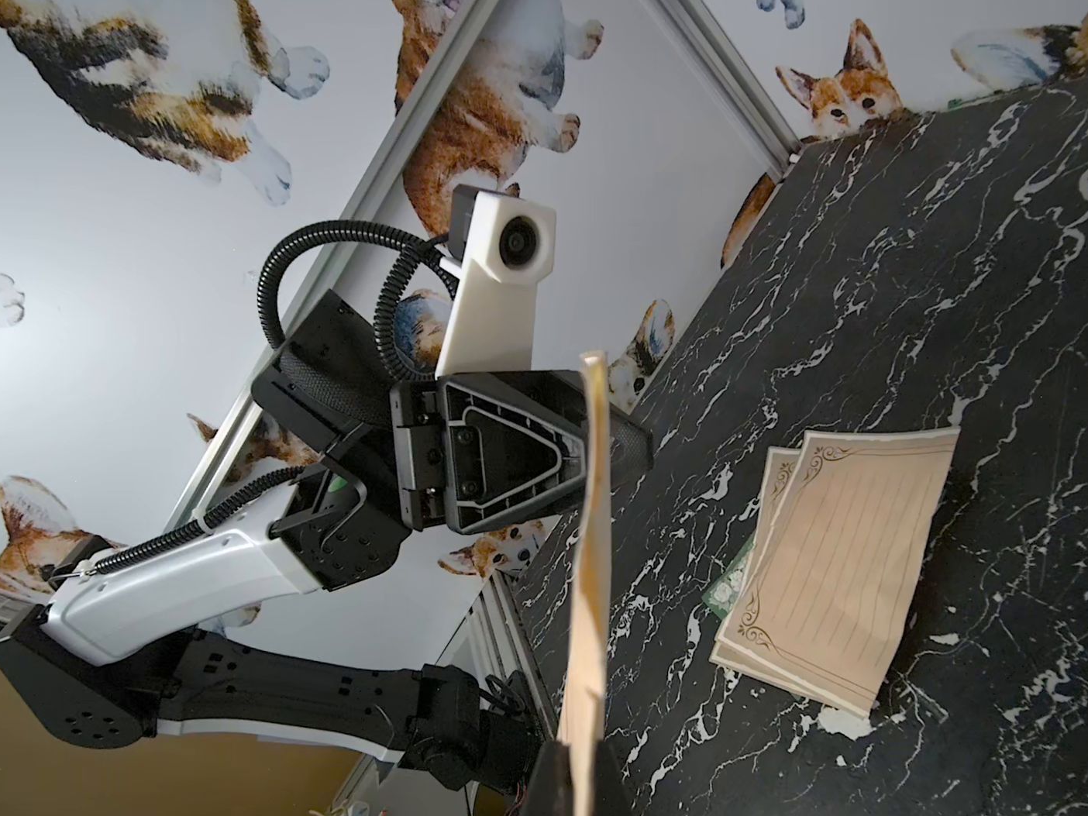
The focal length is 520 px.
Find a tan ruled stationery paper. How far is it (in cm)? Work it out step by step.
Pixel: (817, 616)
Edges: (793, 679), (895, 435)
Size in the image = √((895 − 793)² + (679 − 435)²) = 264 px
Real size ≈ 18.4 cm
Distance from the camera = focal length × real size / size in the image = 520 × 18.4 / 264 = 36.2 cm
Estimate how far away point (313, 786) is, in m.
0.889
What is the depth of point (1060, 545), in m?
0.293
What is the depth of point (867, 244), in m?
0.528
